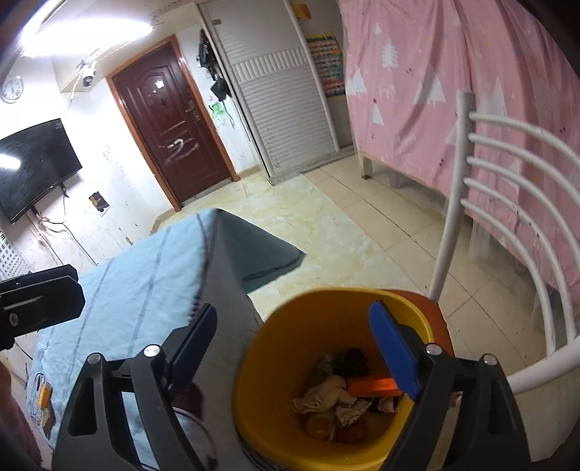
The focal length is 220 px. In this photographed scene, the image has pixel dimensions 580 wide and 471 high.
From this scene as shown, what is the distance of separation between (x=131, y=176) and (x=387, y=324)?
2.942 metres

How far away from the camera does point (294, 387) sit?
13.21 inches

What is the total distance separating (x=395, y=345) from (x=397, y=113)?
135.5 centimetres

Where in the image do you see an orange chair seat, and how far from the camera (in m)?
(431, 308), 0.414 m

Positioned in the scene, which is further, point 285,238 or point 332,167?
point 332,167

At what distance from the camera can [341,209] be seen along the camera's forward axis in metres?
1.518

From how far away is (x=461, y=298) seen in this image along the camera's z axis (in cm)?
77.3

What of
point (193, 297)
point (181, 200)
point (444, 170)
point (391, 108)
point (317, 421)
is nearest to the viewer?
point (193, 297)

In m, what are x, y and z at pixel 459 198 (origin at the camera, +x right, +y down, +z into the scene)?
(0.276, -0.081, 0.281)

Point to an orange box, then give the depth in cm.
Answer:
(373, 386), 28.8 cm

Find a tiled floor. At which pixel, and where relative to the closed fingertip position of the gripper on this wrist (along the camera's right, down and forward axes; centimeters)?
(344, 225), offset (34.1, -17.6, 125.8)

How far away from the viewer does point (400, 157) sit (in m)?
1.167

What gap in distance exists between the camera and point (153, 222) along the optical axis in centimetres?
236.5

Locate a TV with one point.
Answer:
(33, 167)

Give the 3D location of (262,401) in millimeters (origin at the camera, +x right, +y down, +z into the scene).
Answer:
(-38, 205, 243)

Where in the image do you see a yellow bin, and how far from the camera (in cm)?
[290,348], 32.0 cm

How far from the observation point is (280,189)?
6.673 ft

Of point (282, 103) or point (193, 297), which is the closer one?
point (193, 297)

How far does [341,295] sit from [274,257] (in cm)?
17.2

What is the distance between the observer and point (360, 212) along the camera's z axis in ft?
4.697

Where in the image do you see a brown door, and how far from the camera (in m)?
(170, 123), 1.972 m

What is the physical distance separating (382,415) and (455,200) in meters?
0.391

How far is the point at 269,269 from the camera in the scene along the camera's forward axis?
1.398ft
